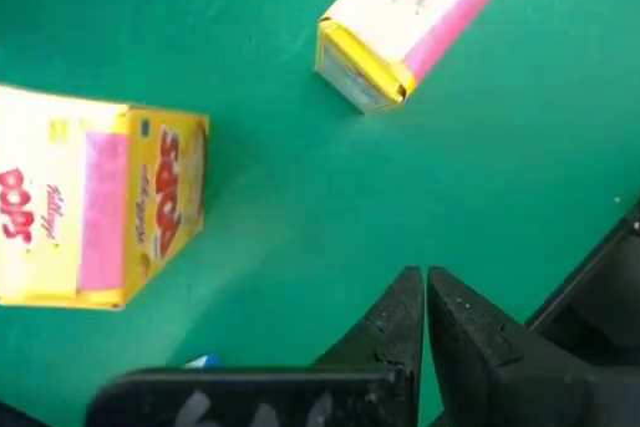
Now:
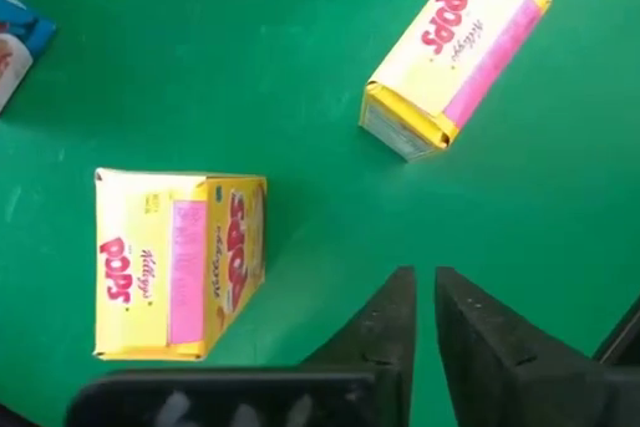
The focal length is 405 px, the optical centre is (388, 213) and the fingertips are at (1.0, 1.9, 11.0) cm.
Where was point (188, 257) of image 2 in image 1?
[104, 197]
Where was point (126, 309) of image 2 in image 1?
[27, 250]
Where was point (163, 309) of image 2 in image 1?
[73, 252]
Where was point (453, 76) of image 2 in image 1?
[417, 22]
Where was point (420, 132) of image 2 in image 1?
[375, 81]
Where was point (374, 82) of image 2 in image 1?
[328, 19]
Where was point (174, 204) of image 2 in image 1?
[88, 136]
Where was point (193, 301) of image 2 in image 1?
[110, 246]
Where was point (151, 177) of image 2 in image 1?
[58, 100]
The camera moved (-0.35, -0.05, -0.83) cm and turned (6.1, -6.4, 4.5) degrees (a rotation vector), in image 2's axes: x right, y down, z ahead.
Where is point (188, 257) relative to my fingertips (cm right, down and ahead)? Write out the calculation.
Match in image 1: (104, 197)
Lens distortion: small
With the camera's turn undone = (104, 197) rotated by (-6.1, 6.4, -4.5) degrees = (167, 259)
Shift in x = 167 - 188 = -21 px
Pixels from centre = 167 - 388 = -221 px
Depth = (focal length · move right - pixels from centre · move ahead) / shift = (405 · (-0.35) - (-221) · (-0.83)) / (-21) = (-141.75 - 183.43) / (-21) = -325.18 / (-21) = 15.5 cm
Right of the camera = (x - centre x) · depth / focal length = (188 - 388) · 15.5 / 405 = -7.7 cm
Down from the camera = (y - centre y) · depth / focal length = (257 - 213) · 15.5 / 405 = 1.7 cm
From the fingertips = (right, down, depth) - fingertips = (-7.7, 1.7, 15.5) - (1.0, 1.9, 11.0) = (-8.7, -0.2, 4.5) cm
Would closing now pinch that exact spot? no
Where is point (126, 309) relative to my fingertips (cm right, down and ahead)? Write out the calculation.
Match in image 1: (27, 250)
Lens distortion: small
With the camera's turn undone = (27, 250) rotated by (-6.1, 6.4, -4.5) degrees = (101, 314)
Shift in x = 101 - 126 = -25 px
Pixels from centre = 101 - 388 = -287 px
Depth = (focal length · move right - pixels from centre · move ahead) / shift = (405 · (-0.35) - (-287) · (-0.83)) / (-25) = (-141.75 - 238.21) / (-25) = -379.96 / (-25) = 15.2 cm
Right of the camera ≈ -10.0 cm
Down from the camera ≈ 3.7 cm
From the fingertips = (right, down, depth) - fingertips = (-10.0, 3.7, 15.2) - (1.0, 1.9, 11.0) = (-11.0, 1.8, 4.2) cm
Would closing now pinch that exact spot? no
